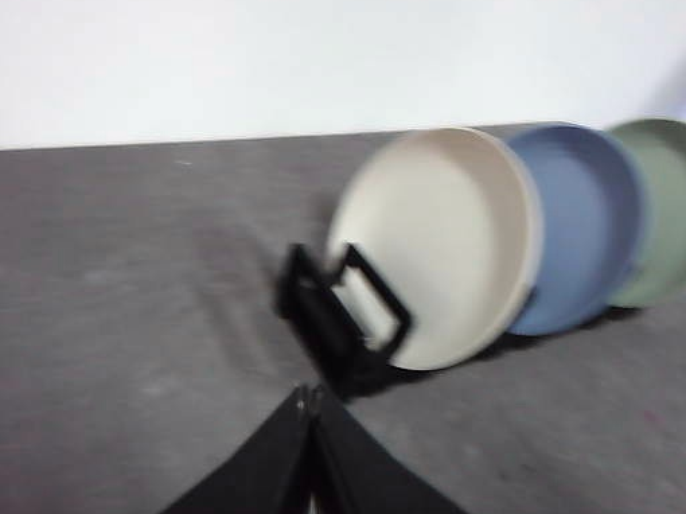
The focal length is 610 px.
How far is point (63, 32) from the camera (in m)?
0.61
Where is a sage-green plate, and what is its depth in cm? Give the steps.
Position in the image: (683, 163)
Endpoints: (670, 120), (670, 294)
Apparent size = 294 - 120 = 174 px
Actual size ≈ 17.9 cm
Distance = focal length × actual size / apparent size = 610 × 17.9 / 174 = 62.8 cm
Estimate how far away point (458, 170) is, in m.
0.51
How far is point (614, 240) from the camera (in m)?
0.53
